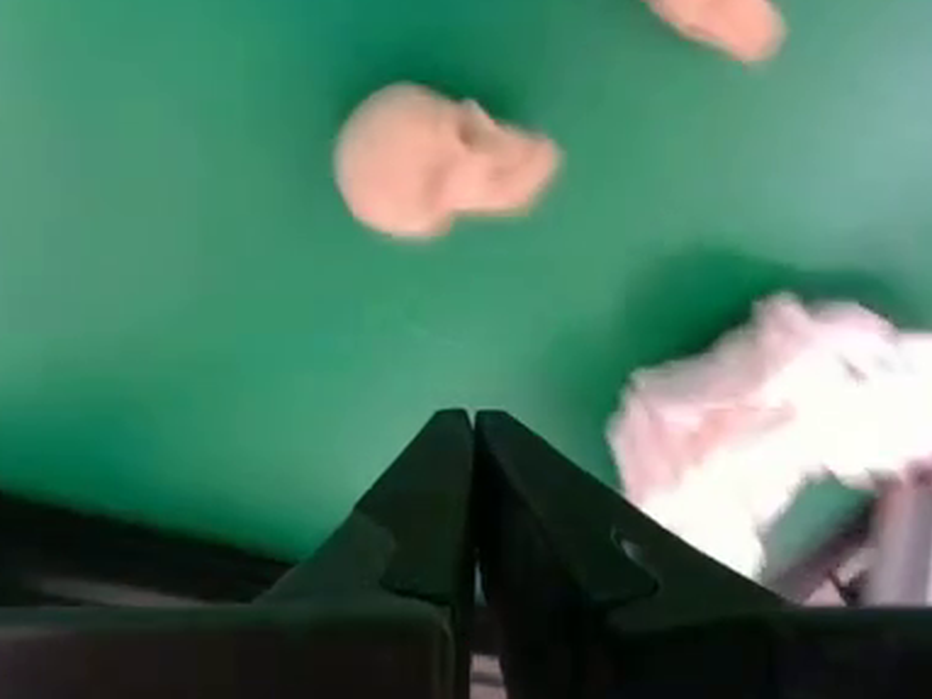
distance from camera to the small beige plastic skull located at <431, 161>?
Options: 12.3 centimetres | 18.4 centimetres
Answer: 12.3 centimetres
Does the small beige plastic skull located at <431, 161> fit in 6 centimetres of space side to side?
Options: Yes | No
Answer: Yes
